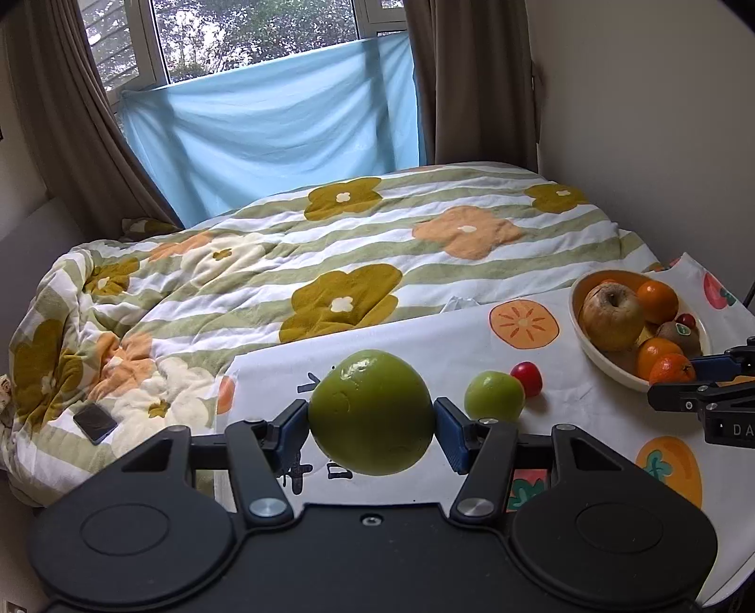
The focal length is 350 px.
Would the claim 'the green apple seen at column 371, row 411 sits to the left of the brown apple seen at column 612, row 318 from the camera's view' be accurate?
yes
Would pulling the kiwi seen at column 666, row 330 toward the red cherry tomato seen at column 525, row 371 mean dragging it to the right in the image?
no
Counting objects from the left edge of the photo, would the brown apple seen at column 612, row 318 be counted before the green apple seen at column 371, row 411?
no
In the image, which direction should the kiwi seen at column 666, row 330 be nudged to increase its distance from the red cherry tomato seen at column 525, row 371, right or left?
right
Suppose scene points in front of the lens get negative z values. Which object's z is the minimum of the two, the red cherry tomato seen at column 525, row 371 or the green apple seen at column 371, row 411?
the red cherry tomato
